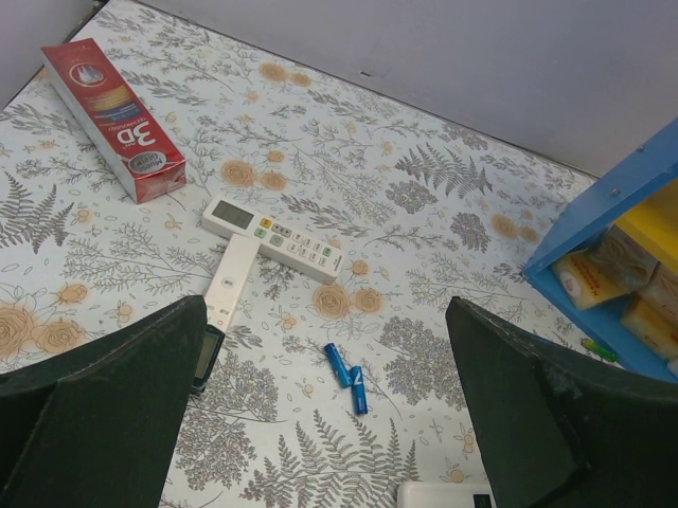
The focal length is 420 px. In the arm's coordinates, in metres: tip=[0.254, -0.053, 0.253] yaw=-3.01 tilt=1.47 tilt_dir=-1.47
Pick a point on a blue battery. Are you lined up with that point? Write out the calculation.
Blue battery: pixel (340, 369)
Where the gripper would land if lowered vertically: (233, 432)
Offset right in the image ≈ 0.088 m
Offset up in the image ≈ 0.059 m
Image right, in the arm's axes = (cos(yaw), sin(yaw)) = (cos(-3.01), sin(-3.01)) = (-0.991, -0.131)
Image up, in the arm's axes = (-sin(yaw), cos(yaw)) = (0.131, -0.991)
Move = offset right × image right + offset up × image up = 0.088 × (-0.991, -0.131) + 0.059 × (0.131, -0.991) = (-0.079, -0.070) m
New position = tip + move = (0.254, -0.053) + (-0.079, -0.070) = (0.175, -0.123) m
Length of the move = √((-0.079)² + (-0.070)²) = 0.106 m
Lined up (within 0.02 m)? 0.106 ≥ 0.02, so no
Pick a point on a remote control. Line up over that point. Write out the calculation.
Remote control: pixel (288, 246)
Where the gripper would land if lowered vertically: (233, 432)
Offset right in the image ≈ 0.028 m
Offset up in the image ≈ 0.175 m
Image right, in the arm's axes = (cos(yaw), sin(yaw)) = (cos(-3.01), sin(-3.01)) = (-0.991, -0.131)
Image up, in the arm's axes = (-sin(yaw), cos(yaw)) = (0.131, -0.991)
Move = offset right × image right + offset up × image up = 0.028 × (-0.991, -0.131) + 0.175 × (0.131, -0.991) = (-0.005, -0.177) m
New position = tip + move = (0.254, -0.053) + (-0.005, -0.177) = (0.249, -0.230) m
Length of the move = √((-0.005)² + (-0.177)²) = 0.177 m
Lined up already (within 0.02 m)? 0.177 ≥ 0.02, so no
